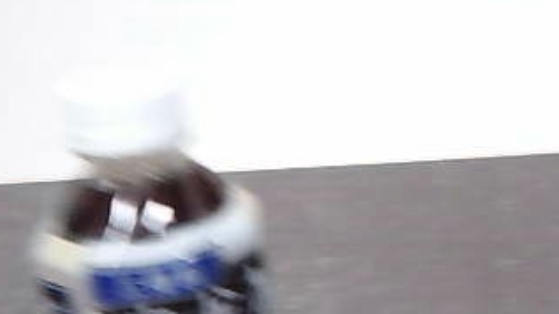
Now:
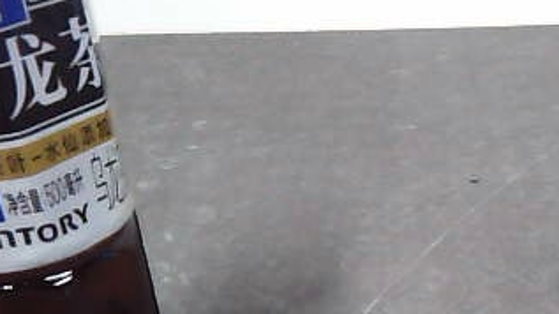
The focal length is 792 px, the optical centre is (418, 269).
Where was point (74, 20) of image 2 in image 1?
[250, 268]
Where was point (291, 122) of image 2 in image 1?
[404, 258]
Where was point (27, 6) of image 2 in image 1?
[217, 267]
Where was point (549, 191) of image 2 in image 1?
out of view
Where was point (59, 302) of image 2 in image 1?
out of view
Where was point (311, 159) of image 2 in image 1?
[423, 297]
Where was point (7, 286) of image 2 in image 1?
out of view
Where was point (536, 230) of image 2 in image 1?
out of view
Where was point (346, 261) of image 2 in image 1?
out of view
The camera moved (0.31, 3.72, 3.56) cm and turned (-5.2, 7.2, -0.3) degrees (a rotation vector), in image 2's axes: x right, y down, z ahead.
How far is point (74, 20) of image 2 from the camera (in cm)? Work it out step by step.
Same point in image 1: (250, 268)
Lens distortion: small
Corrected for the turn = (250, 268) rotated by (5.2, -7.2, 0.3) degrees = (142, 193)
Shift in y = 193 − 20 = 173 px
Pixels from centre = 193 − 269 = -76 px
Depth = (focal length × move down − pixels from centre × move ahead) ÷ shift = (792 × 3.72 − (-76) × 3.56) ÷ 173 = (2946.24 − (-270.56)) ÷ 173 = 3216.8 ÷ 173 = 18.6 cm
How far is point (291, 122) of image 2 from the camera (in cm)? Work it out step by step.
Same point in image 1: (404, 258)
Lens distortion: small
Corrected for the turn = (404, 258) rotated by (5.2, -7.2, 0.3) degrees = (304, 185)
Shift in y = 185 − 122 = 63 px
Pixels from centre = 185 − 269 = -84 px
Depth = (focal length × move down − pixels from centre × move ahead) ÷ shift = (792 × 3.72 − (-84) × 3.56) ÷ 63 = (2946.24 − (-299.04)) ÷ 63 = 3245.28 ÷ 63 = 51.5 cm
